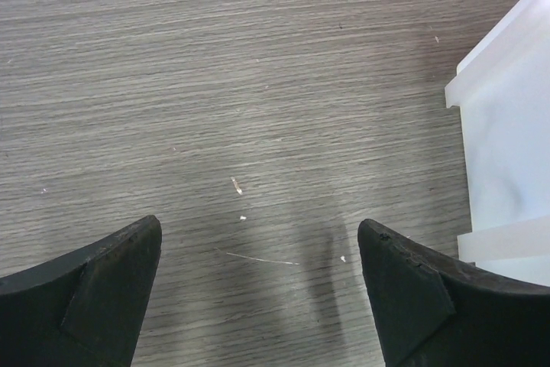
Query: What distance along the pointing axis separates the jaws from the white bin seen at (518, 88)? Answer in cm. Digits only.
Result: 4
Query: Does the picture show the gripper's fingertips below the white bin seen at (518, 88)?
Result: yes
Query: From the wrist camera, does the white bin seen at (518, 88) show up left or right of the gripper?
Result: right
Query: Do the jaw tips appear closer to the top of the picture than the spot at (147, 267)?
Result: yes
